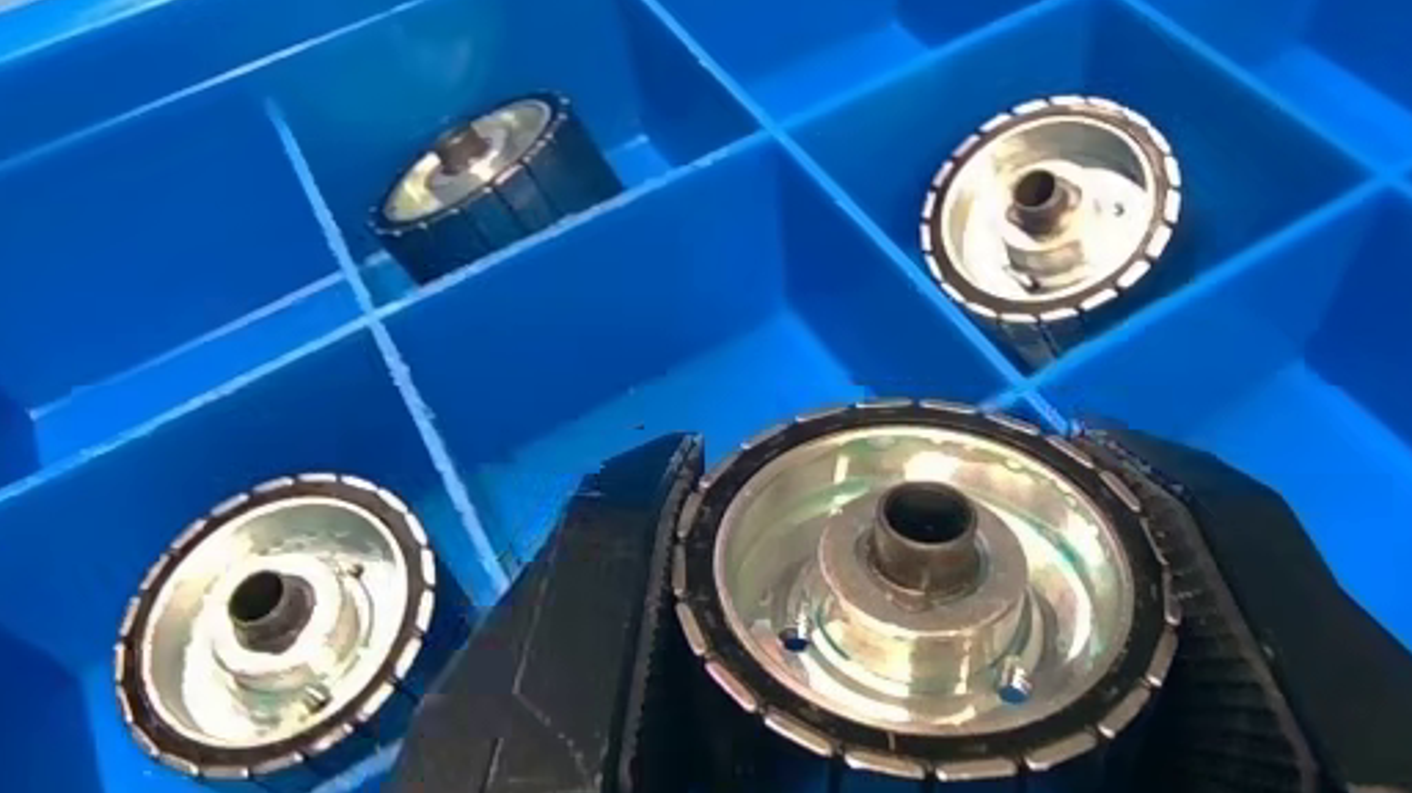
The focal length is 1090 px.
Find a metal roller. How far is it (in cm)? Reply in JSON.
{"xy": [926, 609], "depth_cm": 7.2}
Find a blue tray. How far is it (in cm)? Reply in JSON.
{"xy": [119, 353], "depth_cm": 16.4}
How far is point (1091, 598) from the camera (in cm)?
7.6
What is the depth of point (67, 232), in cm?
14.9
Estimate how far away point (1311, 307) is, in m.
0.15
